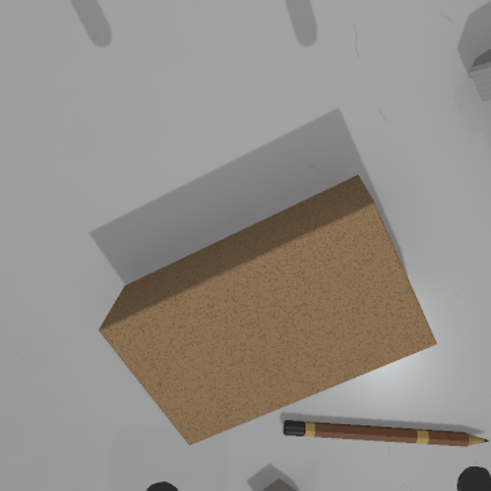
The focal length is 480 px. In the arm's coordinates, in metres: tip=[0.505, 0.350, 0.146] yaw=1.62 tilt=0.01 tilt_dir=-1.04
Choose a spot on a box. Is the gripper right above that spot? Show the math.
Box: pixel (270, 314)
Where the gripper would land: (301, 299)
Gap right in the image: about -0.014 m
Gap up in the image: about -0.007 m
Image right, in the arm's axes = (cos(yaw), sin(yaw)) = (cos(1.62), sin(1.62)) = (-0.049, 0.999)
Image up, in the arm's axes = (-sin(yaw), cos(yaw)) = (-0.999, -0.049)
Move = gap right * image right + gap up * image up = -0.014 * (-0.049, 0.999) + (-0.007) * (-0.999, -0.049) = (0.008, -0.014) m
New position = tip + move = (0.505, 0.350) + (0.008, -0.014) = (0.513, 0.336) m
Length of the move = sqrt(0.008^2 + (-0.014)^2) = 0.016 m
Lined up (within 0.02 m)? 0.016 < 0.02, so yes
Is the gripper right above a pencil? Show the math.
Pencil: pixel (379, 434)
Where the gripper would land: (301, 299)
Gap right in the image: about 0.050 m
Gap up in the image: about -0.120 m
Image right, in the arm's axes = (cos(yaw), sin(yaw)) = (cos(1.62), sin(1.62)) = (-0.049, 0.999)
Image up, in the arm's axes = (-sin(yaw), cos(yaw)) = (-0.999, -0.049)
Move = gap right * image right + gap up * image up = 0.050 * (-0.049, 0.999) + (-0.120) * (-0.999, -0.049) = (0.117, 0.056) m
New position = tip + move = (0.505, 0.350) + (0.117, 0.056) = (0.622, 0.406) m
Length of the move = sqrt(0.117^2 + 0.056^2) = 0.130 m
Lined up (within 0.02 m)? 0.130 >= 0.02, so no
